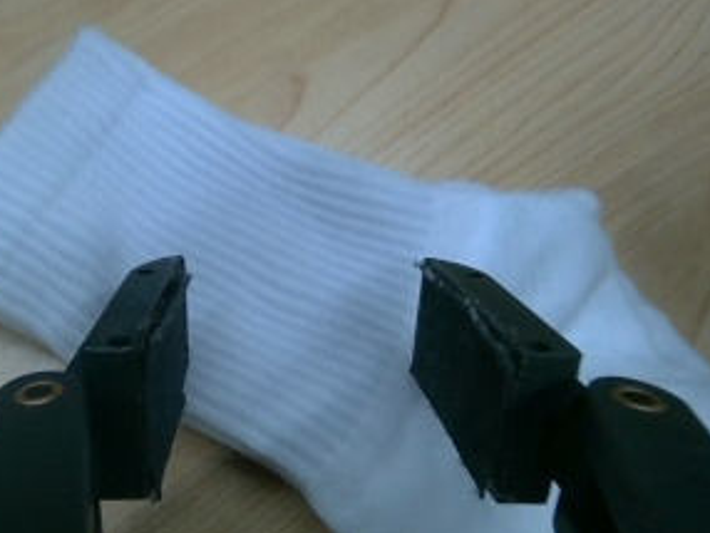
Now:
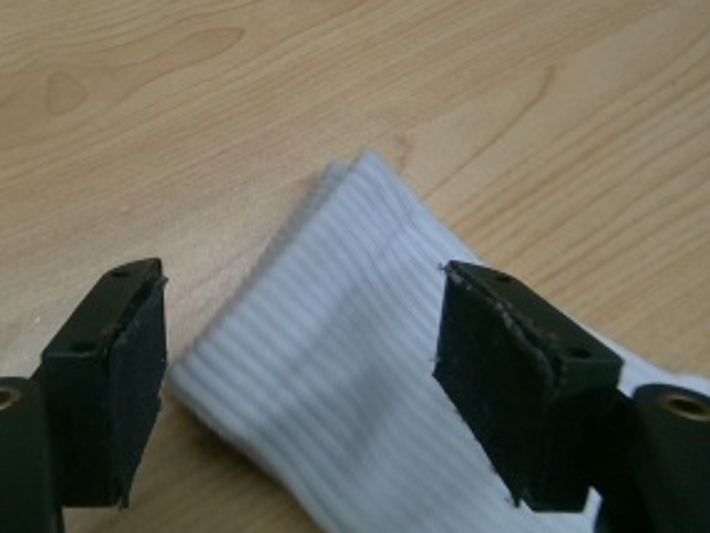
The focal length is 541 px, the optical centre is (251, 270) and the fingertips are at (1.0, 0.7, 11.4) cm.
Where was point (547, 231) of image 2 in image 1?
[449, 149]
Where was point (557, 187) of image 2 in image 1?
[457, 106]
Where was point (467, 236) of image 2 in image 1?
[368, 161]
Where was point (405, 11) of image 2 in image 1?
out of view
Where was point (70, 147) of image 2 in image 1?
out of view
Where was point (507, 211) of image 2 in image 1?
[407, 134]
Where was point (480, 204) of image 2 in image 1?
[378, 130]
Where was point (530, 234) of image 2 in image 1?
[431, 153]
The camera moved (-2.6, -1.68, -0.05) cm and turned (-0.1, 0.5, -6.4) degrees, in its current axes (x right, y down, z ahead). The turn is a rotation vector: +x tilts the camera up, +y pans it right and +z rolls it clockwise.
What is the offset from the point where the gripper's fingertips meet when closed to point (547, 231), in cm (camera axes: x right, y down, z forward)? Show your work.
Match in image 1: (449, 149)
Lens distortion: small
With the camera's turn undone = (449, 149) rotated by (0.1, -0.5, 6.4) degrees = (456, 171)
Parallax in x = 456 - 547 = -91 px
Pixels from centre = 456 - 251 = 205 px
Depth = (focal length * move right - pixels from centre * move ahead) / parallax = (541 * (-2.6) - 205 * (-0.05)) / (-91) = (-1406.6 - (-10.25)) / (-91) = -1396.35 / (-91) = 15.3 cm
Right of the camera = (x - centre x) * depth / focal length = (547 - 251) * 15.3 / 541 = 8.4 cm
Down from the camera = (y - centre y) * depth / focal length = (231 - 270) * 15.3 / 541 = -1.1 cm
From the fingertips = (right, down, depth) - fingertips = (8.4, -1.1, 15.3) - (1.0, 0.7, 11.4) = (7.4, -1.8, 3.9) cm
If I closed now, would that point be between the fingertips? no
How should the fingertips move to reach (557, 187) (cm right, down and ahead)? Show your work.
Match in image 1: (457, 106)
Lens distortion: small
With the camera's turn undone = (457, 106) rotated by (0.1, -0.5, 6.4) degrees = (469, 129)
Parallax in x = 469 - 557 = -88 px
Pixels from centre = 469 - 251 = 218 px
Depth = (focal length * move right - pixels from centre * move ahead) / parallax = (541 * (-2.6) - 218 * (-0.05)) / (-88) = (-1406.6 - (-10.9)) / (-88) = -1395.7 / (-88) = 15.9 cm
Right of the camera = (x - centre x) * depth / focal length = (557 - 251) * 15.9 / 541 = 9.0 cm
Down from the camera = (y - centre y) * depth / focal length = (187 - 270) * 15.9 / 541 = -2.4 cm
From the fingertips = (right, down, depth) - fingertips = (9.0, -2.4, 15.9) - (1.0, 0.7, 11.4) = (8.0, -3.1, 4.5) cm
If I closed now, would that point be between the fingertips? no
